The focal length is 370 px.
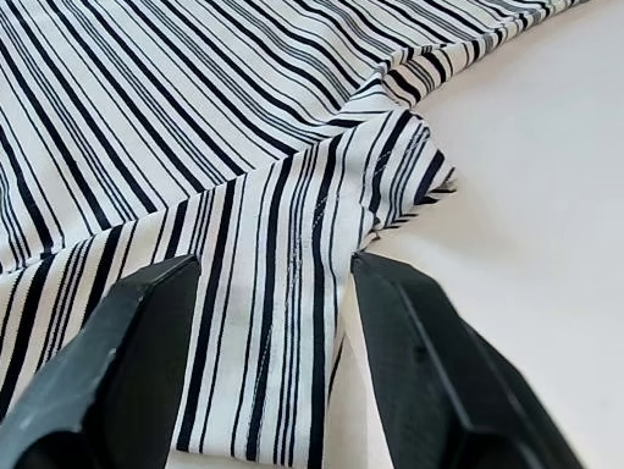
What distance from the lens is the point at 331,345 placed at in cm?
12.7

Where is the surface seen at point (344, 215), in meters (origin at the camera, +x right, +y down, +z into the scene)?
(0.013, -0.007, 0.148)

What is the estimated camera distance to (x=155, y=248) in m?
0.147

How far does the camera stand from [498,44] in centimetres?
20.1

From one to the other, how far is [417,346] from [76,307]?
129 millimetres

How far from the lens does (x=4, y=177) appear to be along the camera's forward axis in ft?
0.552

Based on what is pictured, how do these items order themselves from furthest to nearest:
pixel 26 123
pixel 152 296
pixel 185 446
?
pixel 26 123
pixel 185 446
pixel 152 296

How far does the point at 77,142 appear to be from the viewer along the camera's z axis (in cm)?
18.0

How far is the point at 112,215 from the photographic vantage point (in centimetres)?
15.7

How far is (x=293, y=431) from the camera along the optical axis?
115 millimetres

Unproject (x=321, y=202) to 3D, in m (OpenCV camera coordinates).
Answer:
(0.004, -0.013, 0.153)

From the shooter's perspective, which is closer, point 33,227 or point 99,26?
point 33,227

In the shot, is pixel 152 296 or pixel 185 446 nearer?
pixel 152 296

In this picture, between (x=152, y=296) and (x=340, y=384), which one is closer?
(x=152, y=296)

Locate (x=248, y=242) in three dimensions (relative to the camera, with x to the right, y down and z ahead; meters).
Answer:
(-0.026, 0.003, 0.149)

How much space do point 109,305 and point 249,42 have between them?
194 millimetres

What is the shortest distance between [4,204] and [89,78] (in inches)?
3.47

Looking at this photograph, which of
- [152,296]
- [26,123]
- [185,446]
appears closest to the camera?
[152,296]

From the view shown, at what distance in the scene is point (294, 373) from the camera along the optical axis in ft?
0.406

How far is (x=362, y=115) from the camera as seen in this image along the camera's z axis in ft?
0.570

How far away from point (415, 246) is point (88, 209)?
0.141 metres

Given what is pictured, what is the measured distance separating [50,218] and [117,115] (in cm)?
6.6
